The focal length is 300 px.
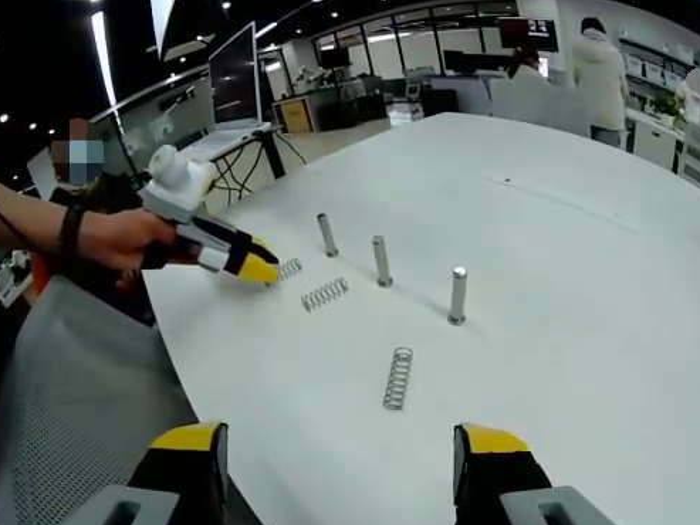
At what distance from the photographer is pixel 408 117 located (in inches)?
184.05

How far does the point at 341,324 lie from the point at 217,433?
215 mm

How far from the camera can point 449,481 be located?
0.504 feet

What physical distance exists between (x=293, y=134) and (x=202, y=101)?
1999 millimetres

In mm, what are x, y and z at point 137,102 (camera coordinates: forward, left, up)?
(4146, 4003, 3287)

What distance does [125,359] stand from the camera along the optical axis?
0.27m

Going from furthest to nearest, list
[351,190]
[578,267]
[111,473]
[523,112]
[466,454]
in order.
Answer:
[523,112], [351,190], [578,267], [111,473], [466,454]

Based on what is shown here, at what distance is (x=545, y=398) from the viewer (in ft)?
0.60

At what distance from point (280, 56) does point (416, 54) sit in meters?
2.61

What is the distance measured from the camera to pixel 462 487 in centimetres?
6.8

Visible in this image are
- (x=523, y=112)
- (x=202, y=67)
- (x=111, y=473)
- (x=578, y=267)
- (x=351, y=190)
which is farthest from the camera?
(x=202, y=67)

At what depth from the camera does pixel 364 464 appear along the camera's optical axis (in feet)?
0.58

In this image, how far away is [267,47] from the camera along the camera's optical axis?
4.76 m

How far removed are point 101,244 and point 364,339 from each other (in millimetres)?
304

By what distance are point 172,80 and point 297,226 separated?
6.24m

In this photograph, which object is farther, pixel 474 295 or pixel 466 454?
pixel 474 295

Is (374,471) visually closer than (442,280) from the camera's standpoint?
Yes

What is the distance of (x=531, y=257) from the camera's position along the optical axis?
31.6cm

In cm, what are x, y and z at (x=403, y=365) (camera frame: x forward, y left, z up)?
(24.1, -4.6, -8.6)

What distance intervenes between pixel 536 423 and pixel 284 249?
1.254 feet

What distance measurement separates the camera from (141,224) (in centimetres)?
26.7

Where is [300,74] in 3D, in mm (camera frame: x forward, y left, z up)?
(4745, 851, 3522)
